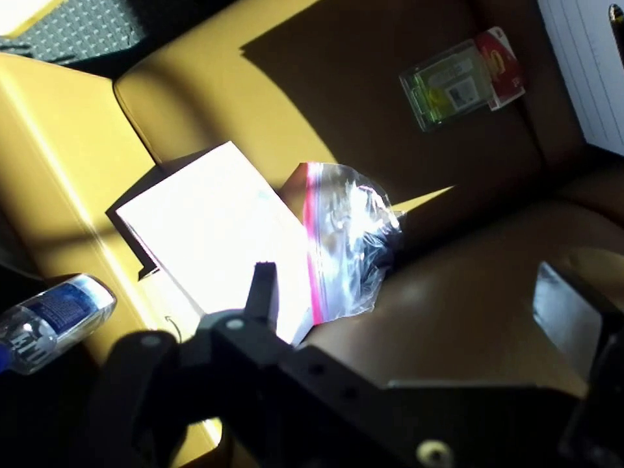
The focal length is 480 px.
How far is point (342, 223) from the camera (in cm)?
74.1
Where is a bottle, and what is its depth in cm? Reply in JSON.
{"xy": [59, 318], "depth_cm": 49.4}
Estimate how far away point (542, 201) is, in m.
0.80
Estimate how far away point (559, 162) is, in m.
0.80
